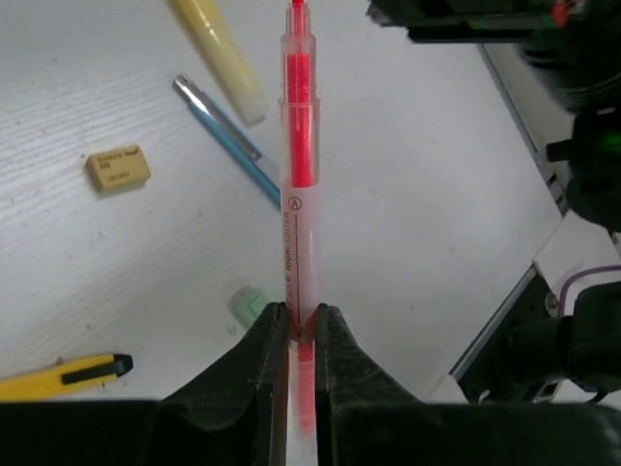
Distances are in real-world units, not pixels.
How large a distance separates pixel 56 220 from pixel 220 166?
0.119m

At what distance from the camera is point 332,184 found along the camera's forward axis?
1.407ft

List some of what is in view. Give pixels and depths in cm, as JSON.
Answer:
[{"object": "pink pen", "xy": [301, 177], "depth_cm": 12.7}]

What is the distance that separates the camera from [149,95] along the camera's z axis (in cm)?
35.3

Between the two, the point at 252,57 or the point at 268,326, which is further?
the point at 252,57

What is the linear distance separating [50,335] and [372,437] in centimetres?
29.5

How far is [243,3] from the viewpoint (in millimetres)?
422

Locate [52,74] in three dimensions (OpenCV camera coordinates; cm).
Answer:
(-16.1, -9.9, 32.0)

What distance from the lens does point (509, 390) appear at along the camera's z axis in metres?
0.488

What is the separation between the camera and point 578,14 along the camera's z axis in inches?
5.61

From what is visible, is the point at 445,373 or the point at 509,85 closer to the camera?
the point at 445,373

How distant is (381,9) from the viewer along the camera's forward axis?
17.0cm

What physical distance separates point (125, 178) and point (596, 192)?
27.0cm

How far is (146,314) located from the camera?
31.5 cm

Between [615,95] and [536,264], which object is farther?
[536,264]

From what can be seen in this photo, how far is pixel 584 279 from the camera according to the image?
62.8 cm

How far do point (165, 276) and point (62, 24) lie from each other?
0.575 feet

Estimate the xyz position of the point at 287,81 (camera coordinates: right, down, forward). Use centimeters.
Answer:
(-0.5, -3.6, 11.9)
